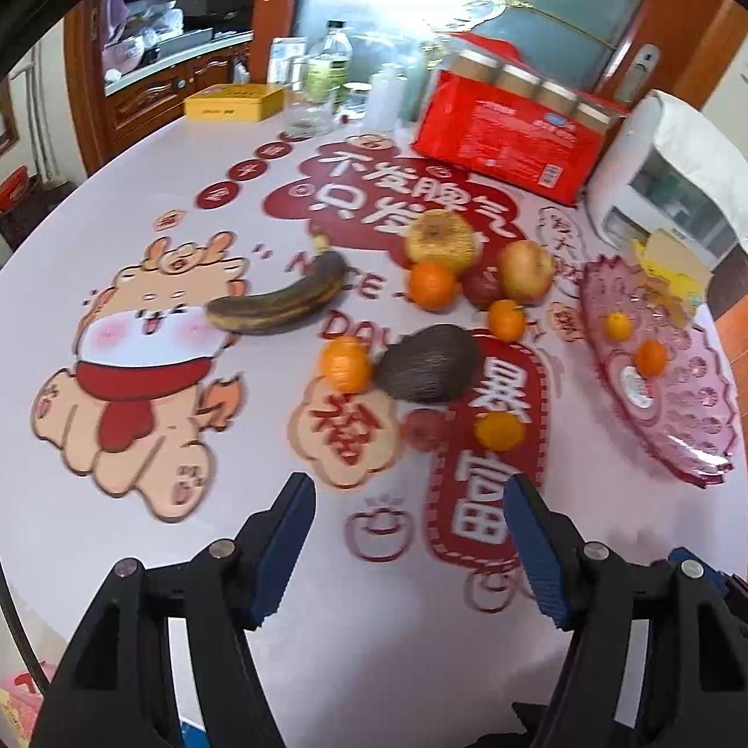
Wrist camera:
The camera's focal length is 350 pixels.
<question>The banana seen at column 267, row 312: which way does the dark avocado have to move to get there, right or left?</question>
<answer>left</answer>
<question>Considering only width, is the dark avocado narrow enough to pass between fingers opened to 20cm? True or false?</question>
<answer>true</answer>
